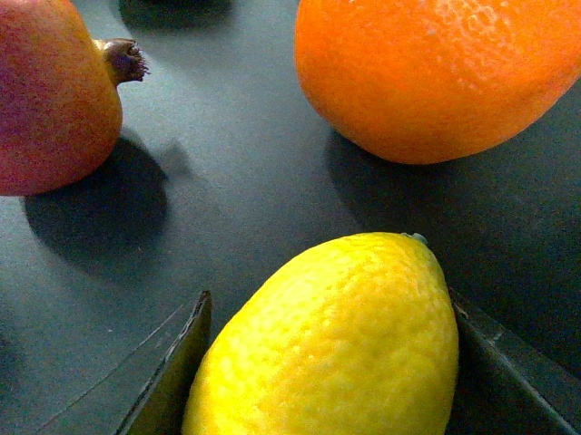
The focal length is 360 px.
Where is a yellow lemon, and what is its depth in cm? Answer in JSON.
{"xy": [336, 336], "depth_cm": 6.5}
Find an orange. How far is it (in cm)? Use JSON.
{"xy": [436, 73], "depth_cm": 8.9}
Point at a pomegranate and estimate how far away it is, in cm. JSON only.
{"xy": [45, 101], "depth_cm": 10.8}
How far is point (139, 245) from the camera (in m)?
0.136
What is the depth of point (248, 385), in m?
0.065
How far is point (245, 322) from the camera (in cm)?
7.4
